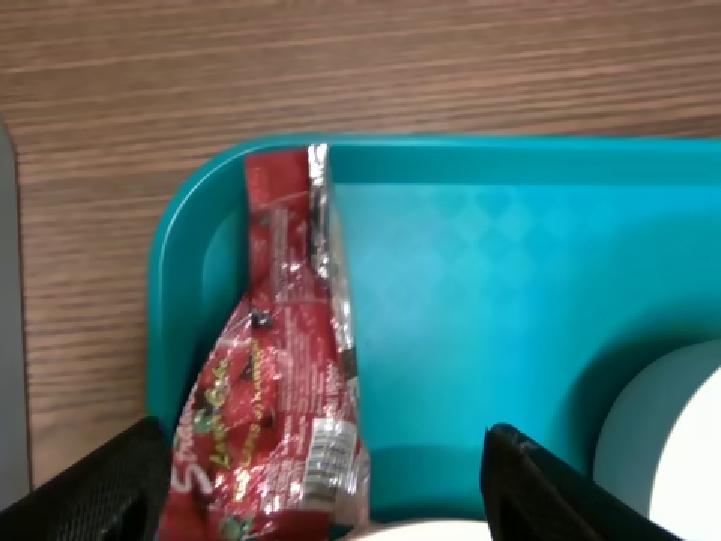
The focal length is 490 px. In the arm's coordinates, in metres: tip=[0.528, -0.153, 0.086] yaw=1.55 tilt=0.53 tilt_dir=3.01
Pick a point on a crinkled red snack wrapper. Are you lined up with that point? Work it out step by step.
Crinkled red snack wrapper: pixel (275, 392)
Going straight down, the gripper lands at: (311, 388)
Gap right in the picture ≈ -0.012 m
Gap up in the picture ≈ -0.002 m
Picture right, in the arm's axes = (cos(yaw), sin(yaw)) = (cos(1.55), sin(1.55)) = (0.021, 1.000)
Picture up, in the arm's axes = (-sin(yaw), cos(yaw)) = (-1.000, 0.021)
Move = gap right * picture right + gap up * picture up = -0.012 * (0.021, 1.000) + (-0.002) * (-1.000, 0.021) = (0.002, -0.012) m
Target = tip + move = (0.528, -0.153) + (0.002, -0.012) = (0.530, -0.165) m
Length of the move = sqrt(0.002^2 + (-0.012)^2) = 0.012 m
Lined up (within 0.02 m)? 0.012 < 0.02, so yes
